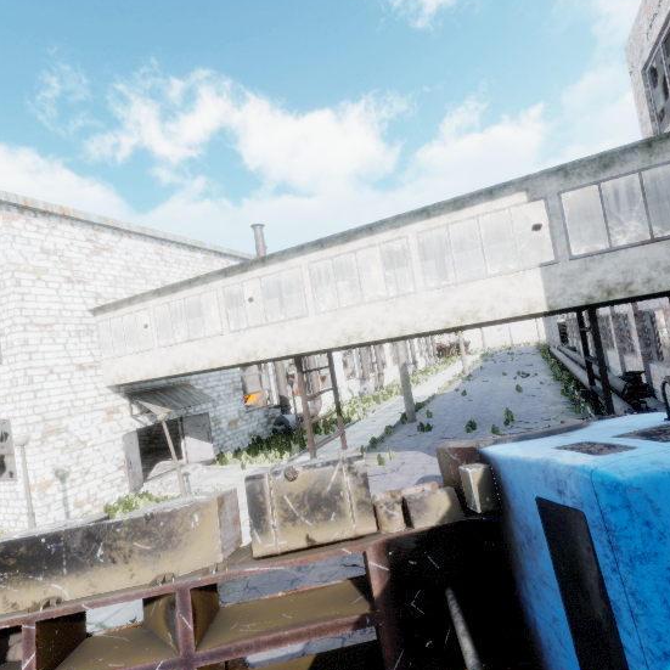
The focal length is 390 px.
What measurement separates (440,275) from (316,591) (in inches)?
411

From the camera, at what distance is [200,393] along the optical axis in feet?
59.7

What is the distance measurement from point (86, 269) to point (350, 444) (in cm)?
1326

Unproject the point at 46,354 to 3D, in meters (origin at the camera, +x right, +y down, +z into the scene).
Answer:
(-9.91, 0.67, 13.73)

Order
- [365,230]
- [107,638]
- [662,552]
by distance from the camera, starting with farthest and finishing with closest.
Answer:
1. [365,230]
2. [107,638]
3. [662,552]

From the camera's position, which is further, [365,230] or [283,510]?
[365,230]

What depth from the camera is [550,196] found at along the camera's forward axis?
845 cm

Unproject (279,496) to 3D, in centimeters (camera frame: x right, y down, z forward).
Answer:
(-62, 181, 437)

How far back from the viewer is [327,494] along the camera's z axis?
14.4ft

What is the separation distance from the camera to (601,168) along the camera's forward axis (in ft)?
26.3

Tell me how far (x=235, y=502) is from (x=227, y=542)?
0.51m

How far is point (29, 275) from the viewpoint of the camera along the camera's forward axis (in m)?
13.7

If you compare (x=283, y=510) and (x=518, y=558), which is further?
(x=283, y=510)

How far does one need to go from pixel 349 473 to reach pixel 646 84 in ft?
47.4

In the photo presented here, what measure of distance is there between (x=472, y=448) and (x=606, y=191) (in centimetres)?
1033

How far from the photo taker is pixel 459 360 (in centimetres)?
6337

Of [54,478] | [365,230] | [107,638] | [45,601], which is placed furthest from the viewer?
[54,478]

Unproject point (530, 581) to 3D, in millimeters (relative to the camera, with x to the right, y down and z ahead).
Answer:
(1805, 2272, 3515)

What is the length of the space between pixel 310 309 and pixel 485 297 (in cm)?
475

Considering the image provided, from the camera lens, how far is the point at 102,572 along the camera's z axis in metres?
4.18

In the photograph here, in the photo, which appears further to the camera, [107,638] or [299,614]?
[107,638]

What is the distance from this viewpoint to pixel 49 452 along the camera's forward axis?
43.6 ft

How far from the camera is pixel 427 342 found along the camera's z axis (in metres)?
60.1
